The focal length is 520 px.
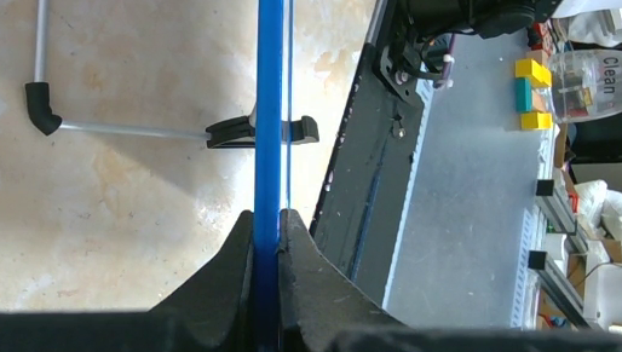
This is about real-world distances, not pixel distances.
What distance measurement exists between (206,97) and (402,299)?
0.30 meters

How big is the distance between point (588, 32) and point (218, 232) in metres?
0.86

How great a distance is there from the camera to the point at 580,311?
3.209ft

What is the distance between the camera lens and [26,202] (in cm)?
23.8

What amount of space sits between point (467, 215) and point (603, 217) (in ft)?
9.87

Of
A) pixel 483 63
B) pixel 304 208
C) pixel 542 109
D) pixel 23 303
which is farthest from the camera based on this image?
pixel 542 109

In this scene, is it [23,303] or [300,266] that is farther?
[23,303]

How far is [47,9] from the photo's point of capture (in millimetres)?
247

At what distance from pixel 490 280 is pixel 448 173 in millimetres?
188

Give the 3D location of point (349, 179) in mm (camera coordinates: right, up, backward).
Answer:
(32, -3, -456)

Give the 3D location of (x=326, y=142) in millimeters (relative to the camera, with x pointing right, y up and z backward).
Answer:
(11, 28, -435)

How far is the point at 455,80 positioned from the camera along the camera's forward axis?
644mm

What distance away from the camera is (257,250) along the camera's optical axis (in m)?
0.11

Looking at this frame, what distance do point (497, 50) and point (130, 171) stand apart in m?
0.64

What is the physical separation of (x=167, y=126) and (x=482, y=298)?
0.52 meters

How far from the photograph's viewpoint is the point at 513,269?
0.79m

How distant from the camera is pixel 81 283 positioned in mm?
261

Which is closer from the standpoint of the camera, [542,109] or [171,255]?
[171,255]

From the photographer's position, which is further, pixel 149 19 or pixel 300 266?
pixel 149 19

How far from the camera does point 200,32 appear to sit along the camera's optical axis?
1.072ft

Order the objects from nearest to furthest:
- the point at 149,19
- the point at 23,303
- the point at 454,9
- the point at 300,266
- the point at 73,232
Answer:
1. the point at 300,266
2. the point at 23,303
3. the point at 73,232
4. the point at 149,19
5. the point at 454,9

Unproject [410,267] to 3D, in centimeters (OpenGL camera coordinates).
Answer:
(9.8, -9.2, -53.8)

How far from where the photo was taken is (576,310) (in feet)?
3.16
